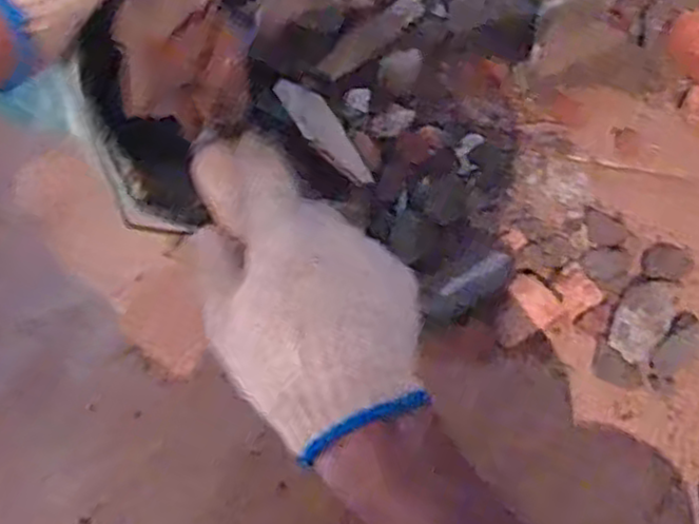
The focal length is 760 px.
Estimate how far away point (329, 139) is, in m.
0.55
